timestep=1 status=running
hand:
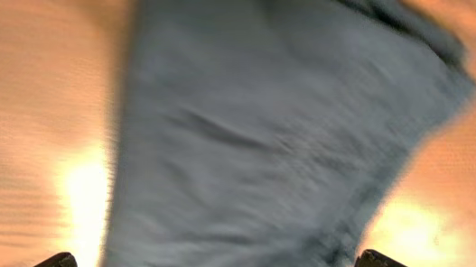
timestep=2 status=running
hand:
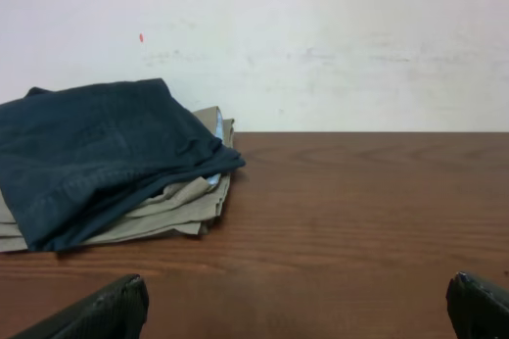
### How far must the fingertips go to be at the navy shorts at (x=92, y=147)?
around 408mm

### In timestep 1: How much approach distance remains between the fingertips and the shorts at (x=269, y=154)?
around 151mm

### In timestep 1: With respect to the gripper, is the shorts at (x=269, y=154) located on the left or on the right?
right

